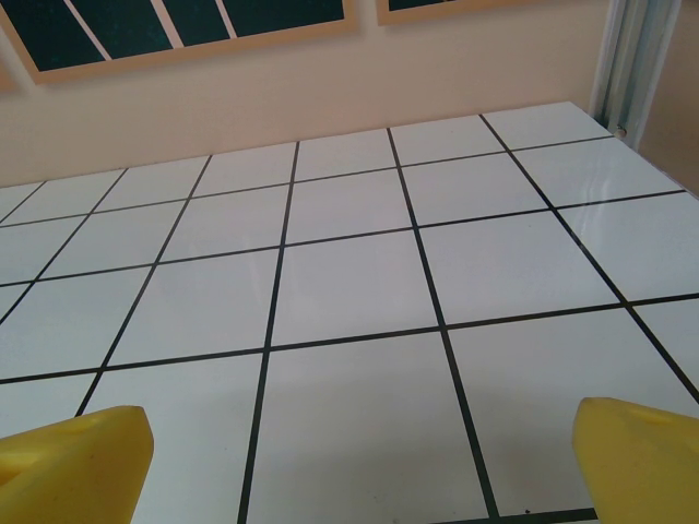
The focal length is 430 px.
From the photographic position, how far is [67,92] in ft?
1.446

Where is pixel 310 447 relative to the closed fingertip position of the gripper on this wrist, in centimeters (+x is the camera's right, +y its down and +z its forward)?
(-2.0, 4.8, 10.3)

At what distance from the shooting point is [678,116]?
383 mm

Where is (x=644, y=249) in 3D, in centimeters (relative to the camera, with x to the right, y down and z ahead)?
(18.3, -1.1, 26.5)

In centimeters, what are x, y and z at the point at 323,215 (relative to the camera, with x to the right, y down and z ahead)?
(-2.0, -4.1, 35.0)

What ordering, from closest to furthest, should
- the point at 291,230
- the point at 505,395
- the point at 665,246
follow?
the point at 505,395 → the point at 665,246 → the point at 291,230

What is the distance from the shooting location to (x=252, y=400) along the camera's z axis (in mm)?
220

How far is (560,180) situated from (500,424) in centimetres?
22.6

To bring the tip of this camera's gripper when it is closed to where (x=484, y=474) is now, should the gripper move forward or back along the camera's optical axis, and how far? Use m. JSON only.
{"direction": "forward", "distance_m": 0.082}

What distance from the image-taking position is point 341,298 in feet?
0.885

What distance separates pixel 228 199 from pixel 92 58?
0.206 metres

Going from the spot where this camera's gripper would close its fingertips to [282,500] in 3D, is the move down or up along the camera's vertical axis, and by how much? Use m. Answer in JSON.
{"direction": "down", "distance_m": 0.063}

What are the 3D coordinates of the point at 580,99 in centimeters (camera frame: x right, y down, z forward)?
(25.0, -18.0, 46.2)

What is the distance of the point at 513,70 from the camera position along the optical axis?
1.452 ft

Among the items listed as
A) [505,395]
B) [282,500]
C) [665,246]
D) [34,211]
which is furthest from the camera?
[34,211]

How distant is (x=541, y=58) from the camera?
0.436 m

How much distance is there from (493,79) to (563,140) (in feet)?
0.354

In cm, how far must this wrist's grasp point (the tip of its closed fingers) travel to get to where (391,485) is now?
10.2

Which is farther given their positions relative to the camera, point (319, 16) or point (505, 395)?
point (319, 16)

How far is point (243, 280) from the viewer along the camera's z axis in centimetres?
29.9

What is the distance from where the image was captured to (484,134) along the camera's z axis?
42.2cm

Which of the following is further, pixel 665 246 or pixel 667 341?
pixel 665 246

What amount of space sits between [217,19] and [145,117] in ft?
0.431

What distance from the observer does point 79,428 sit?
0.079 meters

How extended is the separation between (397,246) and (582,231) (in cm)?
12.4

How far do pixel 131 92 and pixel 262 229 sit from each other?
0.779ft
